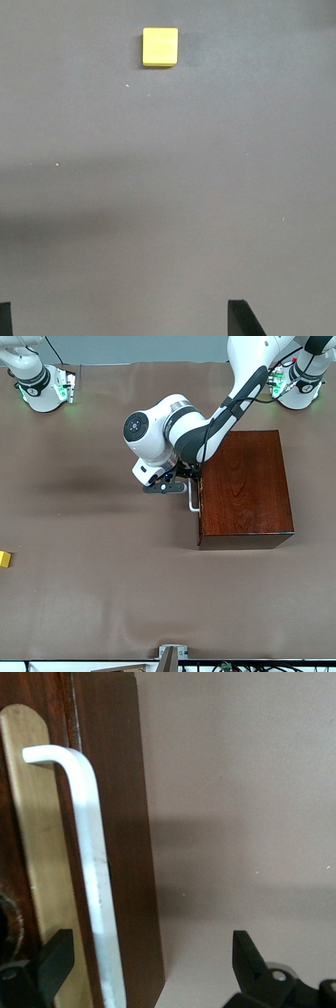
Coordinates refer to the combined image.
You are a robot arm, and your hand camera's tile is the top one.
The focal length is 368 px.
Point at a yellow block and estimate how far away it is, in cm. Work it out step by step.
Location: (161, 47)
Endpoints: (159, 27), (159, 67)
Apparent size = 67 − 27 = 40 px
True size ≈ 5.5 cm
Depth = focal length × true size / apparent size = 368 × 5.5 / 40 = 50.6 cm
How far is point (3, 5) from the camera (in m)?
0.561
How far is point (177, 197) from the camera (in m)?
0.614
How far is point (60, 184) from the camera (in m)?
0.613
